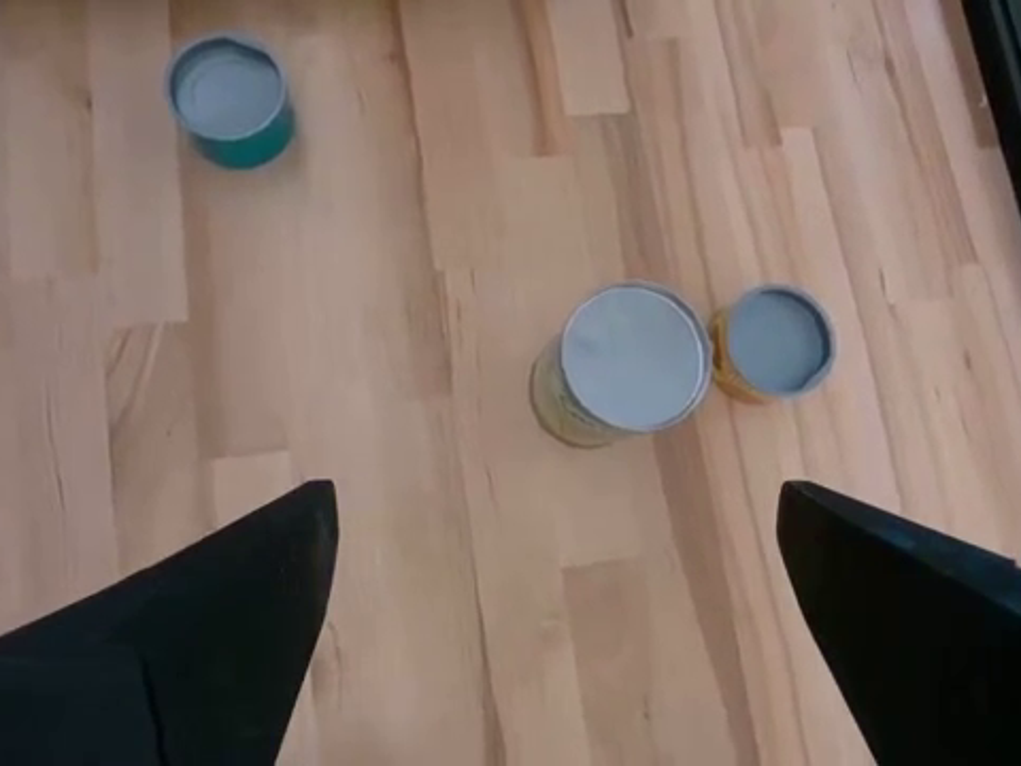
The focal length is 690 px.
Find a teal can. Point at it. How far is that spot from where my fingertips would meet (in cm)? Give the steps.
Where the fingertips would meet: pixel (568, 507), depth ≈ 10.9 cm
Teal can: pixel (228, 96), depth ≈ 37.9 cm
Ahead = object depth - fingertip depth = 37.9 - 10.9 = 27.0 cm
Right of the fingertips ≈ -16.1 cm
Down from the fingertips ≈ -18.0 cm
Total distance = sqrt(ahead^2 + right^2 + down^2) = sqrt(27.0^2 + (-16.1)^2 + (-18.0)^2) = 36.2 cm
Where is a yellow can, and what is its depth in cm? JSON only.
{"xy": [634, 362], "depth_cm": 30.9}
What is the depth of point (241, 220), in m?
0.40
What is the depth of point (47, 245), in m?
0.38
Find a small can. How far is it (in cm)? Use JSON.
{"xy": [775, 343], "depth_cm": 39.1}
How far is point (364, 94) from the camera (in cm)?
41.9
